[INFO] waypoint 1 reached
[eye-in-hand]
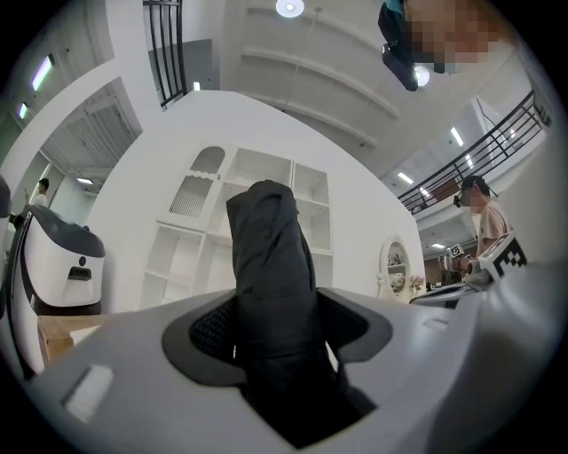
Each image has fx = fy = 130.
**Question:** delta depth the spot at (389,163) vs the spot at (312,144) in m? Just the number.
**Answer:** 3.50

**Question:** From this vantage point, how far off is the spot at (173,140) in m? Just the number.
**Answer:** 1.01

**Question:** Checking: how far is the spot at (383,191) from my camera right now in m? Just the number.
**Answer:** 1.57

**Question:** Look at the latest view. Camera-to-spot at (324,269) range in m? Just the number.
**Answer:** 0.78

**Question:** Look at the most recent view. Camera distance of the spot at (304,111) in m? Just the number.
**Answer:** 3.84

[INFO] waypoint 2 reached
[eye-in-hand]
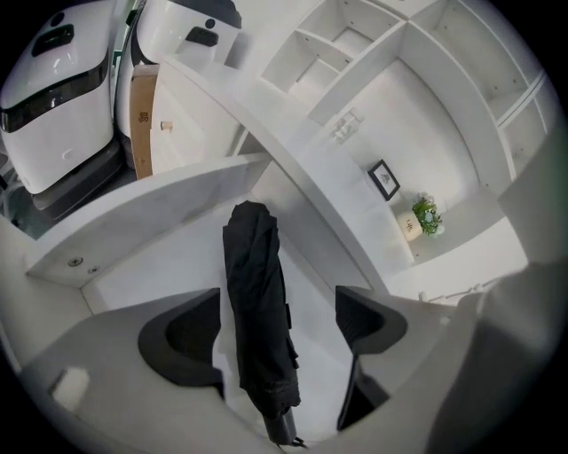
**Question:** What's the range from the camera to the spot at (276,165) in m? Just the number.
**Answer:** 0.19

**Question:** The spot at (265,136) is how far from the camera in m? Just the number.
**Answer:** 0.12

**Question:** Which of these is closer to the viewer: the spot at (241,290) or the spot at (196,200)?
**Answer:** spot at (241,290)

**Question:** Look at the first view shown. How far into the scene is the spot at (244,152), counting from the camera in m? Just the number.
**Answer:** 0.88

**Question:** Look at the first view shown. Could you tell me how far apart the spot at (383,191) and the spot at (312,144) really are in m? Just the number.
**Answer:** 1.17

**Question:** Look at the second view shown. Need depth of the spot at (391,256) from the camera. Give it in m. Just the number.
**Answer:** 0.19

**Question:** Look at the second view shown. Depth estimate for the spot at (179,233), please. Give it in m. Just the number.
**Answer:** 0.14

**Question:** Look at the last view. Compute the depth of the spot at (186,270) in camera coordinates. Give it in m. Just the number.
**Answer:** 0.13

